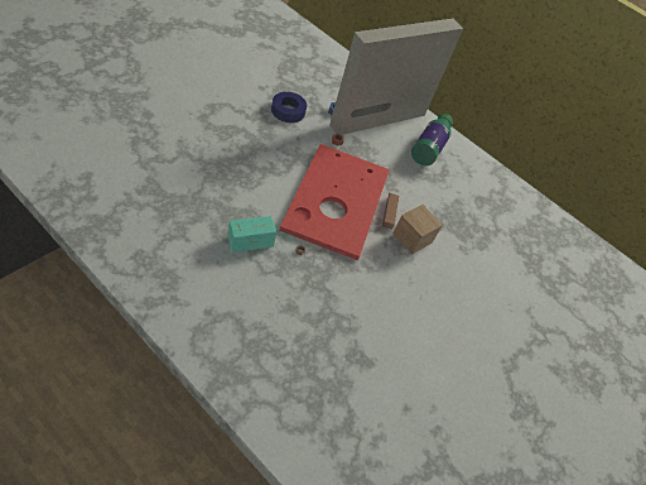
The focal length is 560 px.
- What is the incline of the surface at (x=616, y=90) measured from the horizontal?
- 90 deg
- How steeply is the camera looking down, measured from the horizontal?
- 51 deg
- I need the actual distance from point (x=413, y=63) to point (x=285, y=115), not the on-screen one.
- 233 millimeters
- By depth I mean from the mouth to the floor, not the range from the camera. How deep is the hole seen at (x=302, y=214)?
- 6 millimeters
